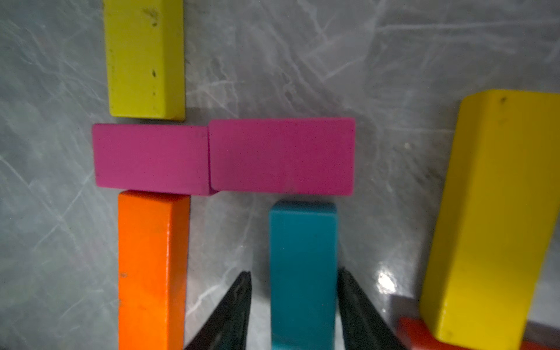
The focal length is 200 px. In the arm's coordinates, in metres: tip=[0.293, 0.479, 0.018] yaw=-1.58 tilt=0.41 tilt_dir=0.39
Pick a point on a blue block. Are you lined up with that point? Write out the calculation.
Blue block: pixel (302, 236)
Where the gripper would land: (287, 283)
Offset right in the image: about 0.008 m
Offset up in the image: about 0.026 m
Image right, in the arm's axes = (cos(yaw), sin(yaw)) = (cos(-1.58), sin(-1.58)) = (-0.009, -1.000)
Image up, in the arm's axes = (-sin(yaw), cos(yaw)) = (1.000, -0.009)
Move = offset right * image right + offset up * image up = 0.008 * (-0.009, -1.000) + 0.026 * (1.000, -0.009) = (0.026, -0.008) m
New position = tip + move = (0.293, 0.479) + (0.026, -0.008) = (0.319, 0.471) m
Length of the move = sqrt(0.026^2 + (-0.008)^2) = 0.027 m
Lined up (within 0.02 m)? 0.027 >= 0.02, so no
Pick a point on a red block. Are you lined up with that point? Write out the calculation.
Red block: pixel (414, 336)
Where the gripper would land: (287, 283)
Offset right in the image: about 0.055 m
Offset up in the image: about -0.013 m
Image right, in the arm's axes = (cos(yaw), sin(yaw)) = (cos(-1.58), sin(-1.58)) = (-0.009, -1.000)
Image up, in the arm's axes = (-sin(yaw), cos(yaw)) = (1.000, -0.009)
Move = offset right * image right + offset up * image up = 0.055 * (-0.009, -1.000) + (-0.013) * (1.000, -0.009) = (-0.013, -0.055) m
New position = tip + move = (0.293, 0.479) + (-0.013, -0.055) = (0.280, 0.424) m
Length of the move = sqrt((-0.013)^2 + (-0.055)^2) = 0.057 m
Lined up (within 0.02 m)? 0.057 >= 0.02, so no
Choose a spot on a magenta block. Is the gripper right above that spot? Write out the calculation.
Magenta block: pixel (282, 156)
Where the gripper would land: (287, 283)
Offset right in the image: about -0.001 m
Offset up in the image: about 0.057 m
Image right, in the arm's axes = (cos(yaw), sin(yaw)) = (cos(-1.58), sin(-1.58)) = (-0.009, -1.000)
Image up, in the arm's axes = (-sin(yaw), cos(yaw)) = (1.000, -0.009)
Move = offset right * image right + offset up * image up = -0.001 * (-0.009, -1.000) + 0.057 * (1.000, -0.009) = (0.057, 0.000) m
New position = tip + move = (0.293, 0.479) + (0.057, 0.000) = (0.350, 0.479) m
Length of the move = sqrt(0.057^2 + 0.000^2) = 0.057 m
Lined up (within 0.02 m)? 0.057 >= 0.02, so no
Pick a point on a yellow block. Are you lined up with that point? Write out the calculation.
Yellow block: pixel (490, 218)
Where the gripper would land: (287, 283)
Offset right in the image: about 0.075 m
Offset up in the image: about 0.038 m
Image right, in the arm's axes = (cos(yaw), sin(yaw)) = (cos(-1.58), sin(-1.58)) = (-0.009, -1.000)
Image up, in the arm's axes = (-sin(yaw), cos(yaw)) = (1.000, -0.009)
Move = offset right * image right + offset up * image up = 0.075 * (-0.009, -1.000) + 0.038 * (1.000, -0.009) = (0.037, -0.075) m
New position = tip + move = (0.293, 0.479) + (0.037, -0.075) = (0.330, 0.404) m
Length of the move = sqrt(0.037^2 + (-0.075)^2) = 0.084 m
Lined up (within 0.02 m)? 0.084 >= 0.02, so no
